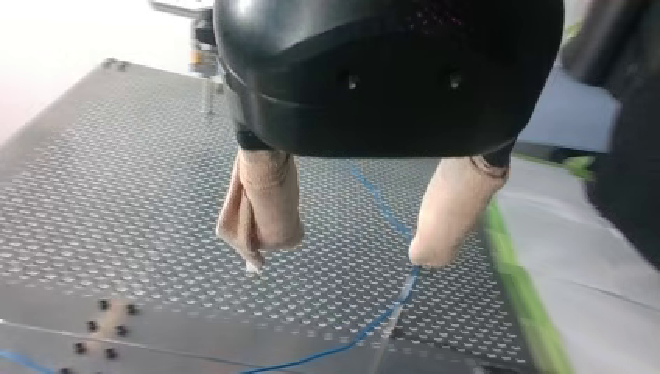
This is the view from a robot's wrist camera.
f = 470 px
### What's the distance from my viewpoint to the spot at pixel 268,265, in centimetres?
64.4 centimetres

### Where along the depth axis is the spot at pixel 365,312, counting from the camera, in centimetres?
61.5 centimetres

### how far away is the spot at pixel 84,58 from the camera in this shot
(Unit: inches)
58.3 inches

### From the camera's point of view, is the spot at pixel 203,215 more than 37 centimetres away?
yes

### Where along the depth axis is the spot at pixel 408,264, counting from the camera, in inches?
28.1 inches

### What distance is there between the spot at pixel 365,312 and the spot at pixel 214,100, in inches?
24.0 inches

